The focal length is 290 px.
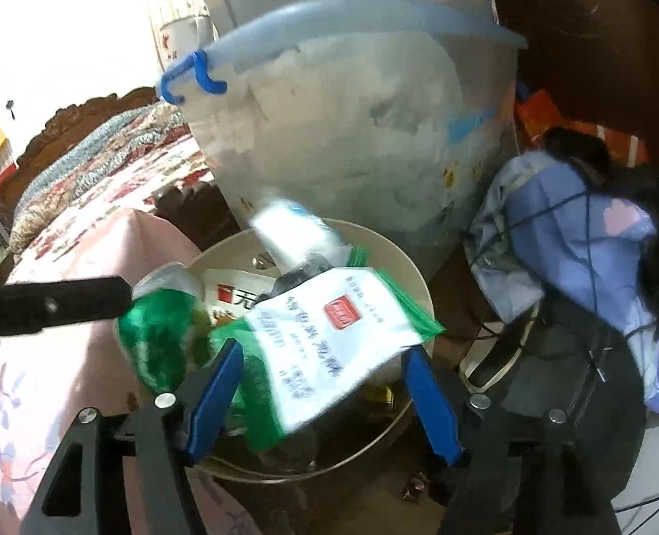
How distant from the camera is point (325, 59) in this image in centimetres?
16.5

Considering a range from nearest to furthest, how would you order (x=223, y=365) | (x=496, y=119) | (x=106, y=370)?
1. (x=223, y=365)
2. (x=106, y=370)
3. (x=496, y=119)

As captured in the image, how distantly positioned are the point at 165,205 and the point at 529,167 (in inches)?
25.27

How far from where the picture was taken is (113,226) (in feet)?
1.172

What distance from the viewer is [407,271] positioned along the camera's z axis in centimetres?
19.3

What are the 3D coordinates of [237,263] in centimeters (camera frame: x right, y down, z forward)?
(-8.9, -0.4, 26.8)

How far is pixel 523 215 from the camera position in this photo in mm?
341

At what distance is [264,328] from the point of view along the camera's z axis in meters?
0.126

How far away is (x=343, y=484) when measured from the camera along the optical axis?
0.262m

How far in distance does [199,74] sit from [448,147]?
0.838ft

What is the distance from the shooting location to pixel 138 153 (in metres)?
1.146

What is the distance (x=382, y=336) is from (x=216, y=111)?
1.064ft

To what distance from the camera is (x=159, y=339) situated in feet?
0.364

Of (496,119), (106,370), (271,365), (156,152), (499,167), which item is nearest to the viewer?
(271,365)

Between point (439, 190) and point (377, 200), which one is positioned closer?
point (377, 200)

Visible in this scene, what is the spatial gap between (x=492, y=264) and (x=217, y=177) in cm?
48.2

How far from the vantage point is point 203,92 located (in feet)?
0.914

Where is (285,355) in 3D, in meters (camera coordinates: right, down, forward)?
(-0.018, 0.037, 0.116)

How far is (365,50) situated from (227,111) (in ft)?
0.624

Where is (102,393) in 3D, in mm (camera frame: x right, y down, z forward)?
(-171, 94, 151)

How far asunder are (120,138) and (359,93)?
1.840m

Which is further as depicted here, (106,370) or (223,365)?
(106,370)

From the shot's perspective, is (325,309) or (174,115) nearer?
(325,309)
